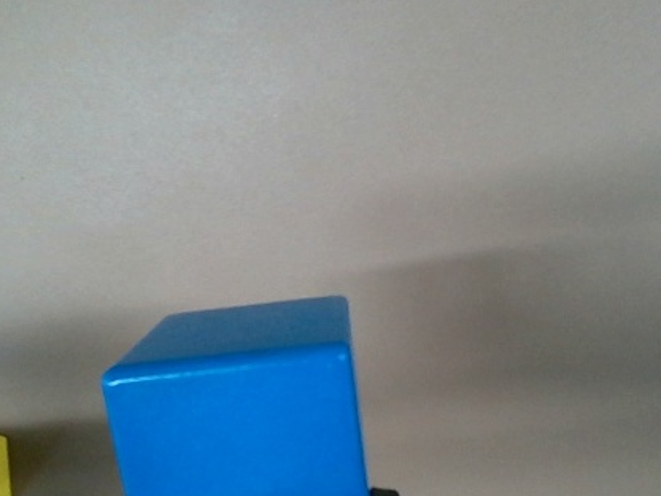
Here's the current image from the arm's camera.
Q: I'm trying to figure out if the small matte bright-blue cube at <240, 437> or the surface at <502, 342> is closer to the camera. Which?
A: small matte bright-blue cube at <240, 437>
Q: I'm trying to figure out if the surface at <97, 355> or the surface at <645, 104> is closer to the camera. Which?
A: surface at <645, 104>
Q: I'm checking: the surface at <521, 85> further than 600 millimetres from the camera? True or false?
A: false
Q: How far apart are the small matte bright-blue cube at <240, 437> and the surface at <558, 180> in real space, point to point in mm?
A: 225
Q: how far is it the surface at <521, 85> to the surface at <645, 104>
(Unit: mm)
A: 55
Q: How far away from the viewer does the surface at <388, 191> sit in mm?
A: 306
